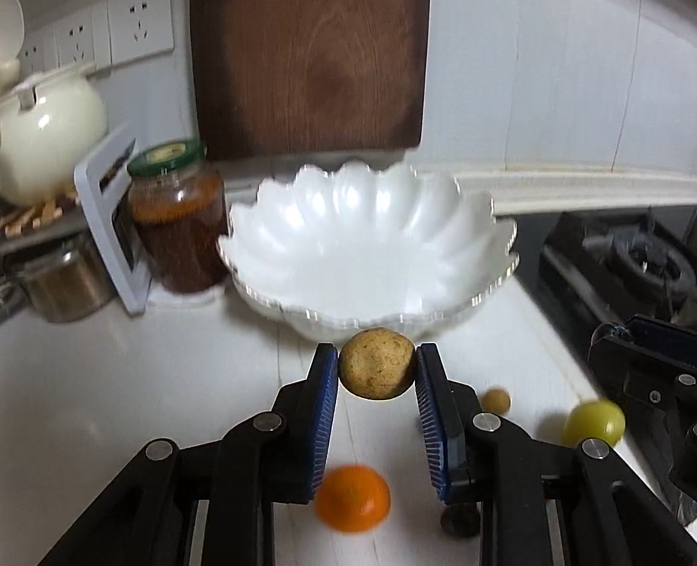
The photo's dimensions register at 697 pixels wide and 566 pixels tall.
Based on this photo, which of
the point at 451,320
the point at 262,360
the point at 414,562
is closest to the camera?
the point at 414,562

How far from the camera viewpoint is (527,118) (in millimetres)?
451

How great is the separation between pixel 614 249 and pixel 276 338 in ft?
1.218

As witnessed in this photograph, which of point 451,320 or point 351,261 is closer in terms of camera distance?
point 451,320

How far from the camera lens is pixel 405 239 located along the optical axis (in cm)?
42.8

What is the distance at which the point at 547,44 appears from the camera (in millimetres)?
375

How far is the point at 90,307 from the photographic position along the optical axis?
336 millimetres

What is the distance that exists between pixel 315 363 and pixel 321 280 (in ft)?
0.861

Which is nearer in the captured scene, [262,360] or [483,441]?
[483,441]

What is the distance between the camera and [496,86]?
1.361 ft

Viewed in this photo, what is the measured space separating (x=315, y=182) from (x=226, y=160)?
0.375ft

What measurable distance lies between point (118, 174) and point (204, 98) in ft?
0.423

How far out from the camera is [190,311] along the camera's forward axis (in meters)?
0.349

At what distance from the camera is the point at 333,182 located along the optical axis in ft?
1.473

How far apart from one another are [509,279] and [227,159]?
35.5 centimetres

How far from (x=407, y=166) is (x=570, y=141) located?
11.75 inches

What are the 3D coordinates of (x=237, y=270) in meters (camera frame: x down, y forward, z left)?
(-0.010, 0.296, 0.093)

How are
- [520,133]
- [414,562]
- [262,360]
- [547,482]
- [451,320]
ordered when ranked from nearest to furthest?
1. [547,482]
2. [414,562]
3. [451,320]
4. [262,360]
5. [520,133]

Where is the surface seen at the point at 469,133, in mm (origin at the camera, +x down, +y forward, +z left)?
(-207, 458, -167)

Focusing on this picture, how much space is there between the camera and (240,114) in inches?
14.62

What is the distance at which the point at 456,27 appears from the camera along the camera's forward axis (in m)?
0.358

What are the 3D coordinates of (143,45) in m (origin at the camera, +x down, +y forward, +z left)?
(-0.272, 0.312, 0.249)

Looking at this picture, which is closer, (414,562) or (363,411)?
(414,562)
